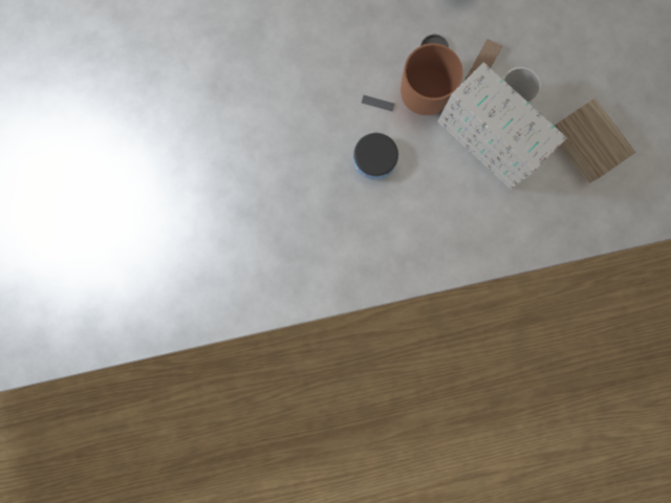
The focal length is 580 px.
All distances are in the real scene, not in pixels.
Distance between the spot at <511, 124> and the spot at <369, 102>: 28.5 cm
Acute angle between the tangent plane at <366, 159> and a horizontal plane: 0 degrees
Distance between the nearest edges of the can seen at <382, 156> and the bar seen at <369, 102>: 5.8 cm
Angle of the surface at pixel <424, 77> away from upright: 90 degrees
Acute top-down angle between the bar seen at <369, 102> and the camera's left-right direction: 16 degrees
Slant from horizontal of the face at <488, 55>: 0 degrees
